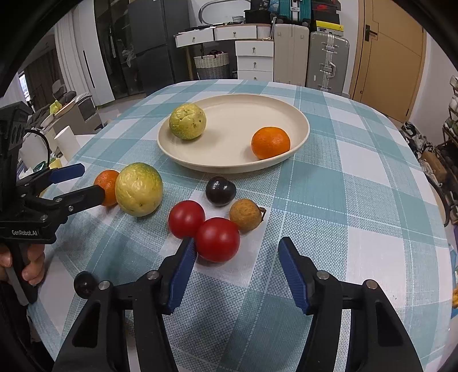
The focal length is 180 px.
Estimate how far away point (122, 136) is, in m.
0.265
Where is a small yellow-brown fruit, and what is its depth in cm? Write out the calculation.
Position in the image: (245, 213)
Opposite edges: (231, 207), (259, 224)
Apparent span = √((259 − 231)² + (224 − 207)²) = 33 px
Physical span ≈ 2.4 cm
Depth = focal length × physical span ÷ apparent span = 180 × 2.4 ÷ 33 = 13.1 cm
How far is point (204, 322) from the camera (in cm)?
9.6
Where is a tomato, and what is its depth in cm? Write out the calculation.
Position in the image: (217, 238)
Opposite edges: (196, 233), (239, 245)
Apparent span = √((239 − 196)² + (245 − 233)²) = 45 px
Physical span ≈ 2.9 cm
Depth = focal length × physical span ÷ apparent span = 180 × 2.9 ÷ 45 = 11.6 cm
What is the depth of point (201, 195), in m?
0.165
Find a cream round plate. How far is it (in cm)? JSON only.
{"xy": [234, 116], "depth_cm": 25.2}
